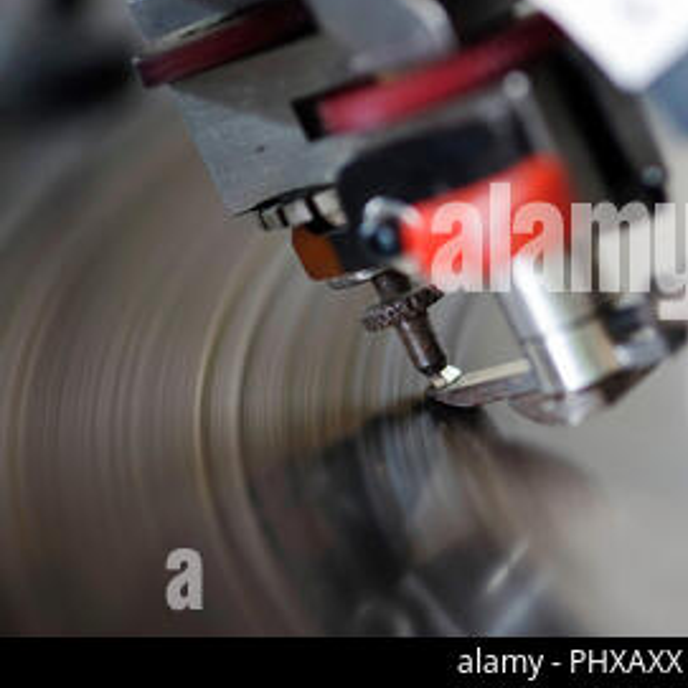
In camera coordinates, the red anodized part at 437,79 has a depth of 31 cm.
